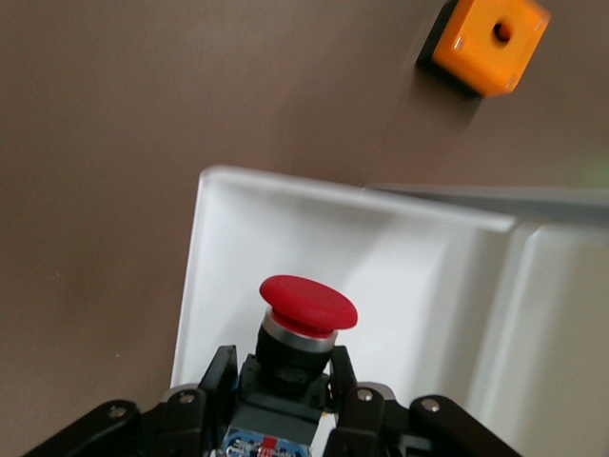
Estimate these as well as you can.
Please compute the straight-line distance between the button near column 303, row 328 and the spot at column 485, row 418. (in cm) Roughly is fine. Tell me briefly. -> I get 14 cm.
Depth reading at the spot at column 395, row 142 in cm? Roughly is fine. Tell me briefly. -> The camera is 39 cm from the spot at column 395, row 142.
Say which is nearer to the lens: the spot at column 37, row 111 or the button near column 303, row 328. Tell me briefly. -> The button near column 303, row 328 is nearer the lens.
How far does the spot at column 272, row 311 lie from the point of view of this shot in cm? Roughly is fine. Tell me briefly. -> The camera is 13 cm from the spot at column 272, row 311.
Which object lies further away from the lens, the spot at column 296, row 142 or the spot at column 485, row 418? Tell me briefly. -> the spot at column 296, row 142
